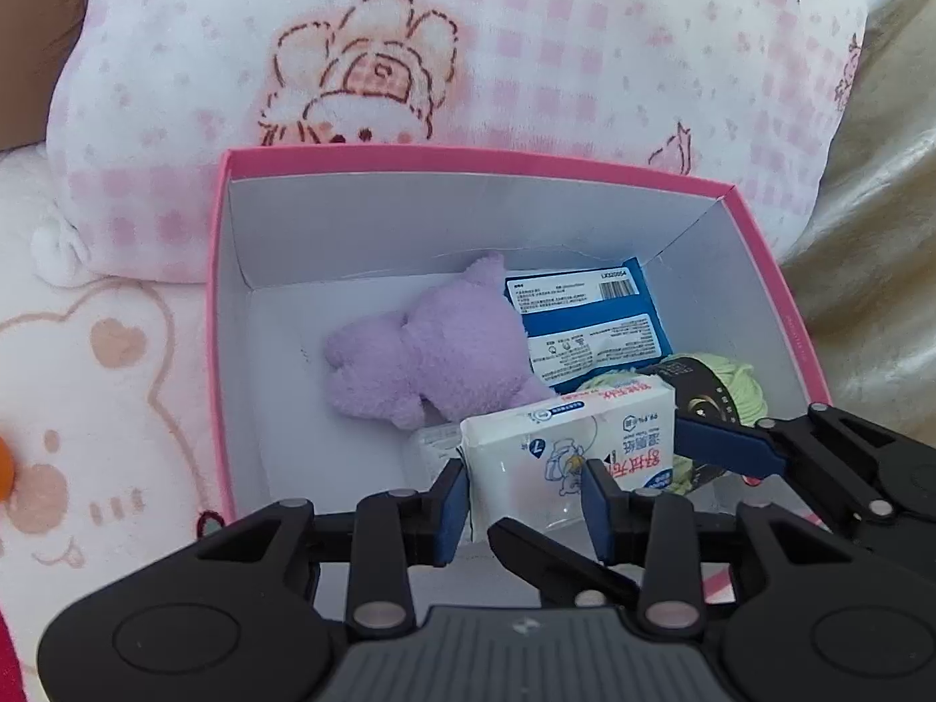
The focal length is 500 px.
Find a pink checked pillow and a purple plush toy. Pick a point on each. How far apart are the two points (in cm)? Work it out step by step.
Pink checked pillow: pixel (686, 58), depth ≈ 27.3 cm
Purple plush toy: pixel (457, 350), depth ≈ 23.3 cm
Gap across the image ≈ 23.6 cm
Depth gap = 27.3 - 23.3 = 4.0 cm
Distance = sqrt(gap across the image^2 + depth gap^2) = sqrt(23.6^2 + 4.0^2) = 23.9 cm
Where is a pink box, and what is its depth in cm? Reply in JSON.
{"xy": [327, 236], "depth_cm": 22.7}
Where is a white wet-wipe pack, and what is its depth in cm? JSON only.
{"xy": [524, 456], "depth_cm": 15.0}
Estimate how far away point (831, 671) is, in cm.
4.3
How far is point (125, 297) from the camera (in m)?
0.208
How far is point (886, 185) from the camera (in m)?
0.488
